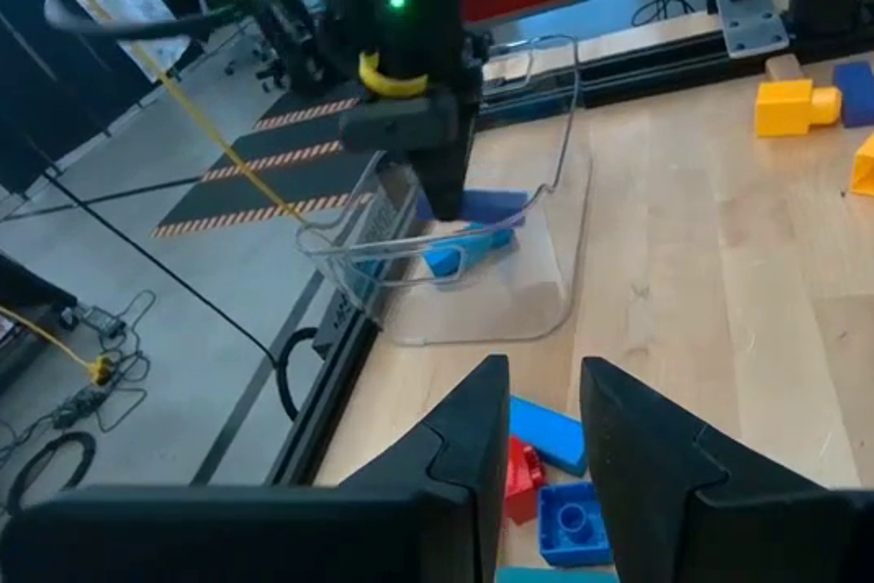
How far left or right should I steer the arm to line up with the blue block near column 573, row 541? 24 millimeters to the right
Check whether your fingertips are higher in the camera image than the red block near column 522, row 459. yes
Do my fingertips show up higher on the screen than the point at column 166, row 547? yes
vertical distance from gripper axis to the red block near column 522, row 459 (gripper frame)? 118 millimeters down
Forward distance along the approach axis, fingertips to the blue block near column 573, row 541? 94 millimeters
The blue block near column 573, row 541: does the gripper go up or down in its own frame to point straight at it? down
